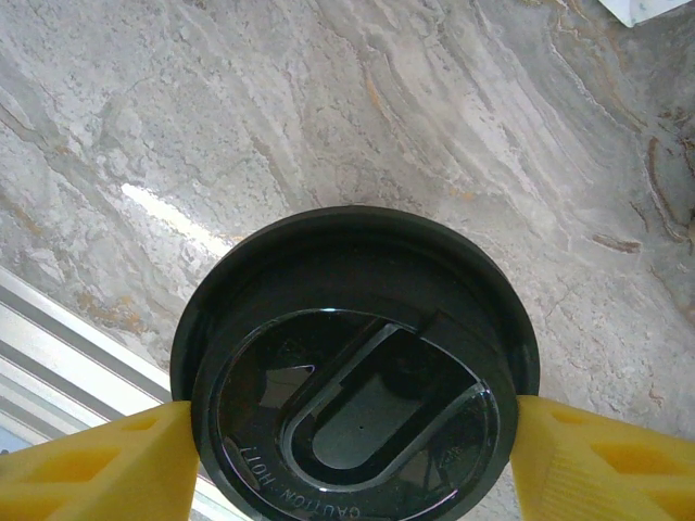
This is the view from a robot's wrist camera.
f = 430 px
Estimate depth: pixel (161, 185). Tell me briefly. Pixel (161, 185) sits 20.5 cm from the camera.
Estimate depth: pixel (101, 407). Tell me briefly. Pixel (101, 407) sits 24.0 cm from the camera.
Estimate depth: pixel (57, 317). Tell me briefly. Pixel (57, 317) sits 22.6 cm from the camera.
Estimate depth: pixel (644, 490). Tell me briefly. Pixel (644, 490) sits 5.7 cm from the camera.
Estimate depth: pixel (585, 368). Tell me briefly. Pixel (585, 368) sits 22.2 cm from the camera.
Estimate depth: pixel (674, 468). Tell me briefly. Pixel (674, 468) sits 6.4 cm from the camera.
